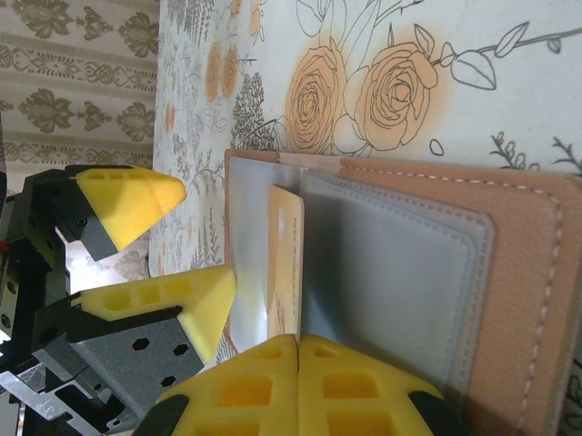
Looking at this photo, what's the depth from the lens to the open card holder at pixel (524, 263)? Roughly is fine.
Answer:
6 centimetres.
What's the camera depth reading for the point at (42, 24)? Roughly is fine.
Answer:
53 centimetres.
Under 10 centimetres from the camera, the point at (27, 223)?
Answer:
No.
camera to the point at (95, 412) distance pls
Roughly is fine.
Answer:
15 centimetres.
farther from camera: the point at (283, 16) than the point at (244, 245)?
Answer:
No.
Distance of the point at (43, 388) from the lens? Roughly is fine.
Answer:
14 centimetres.
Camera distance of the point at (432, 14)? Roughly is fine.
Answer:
8 centimetres.
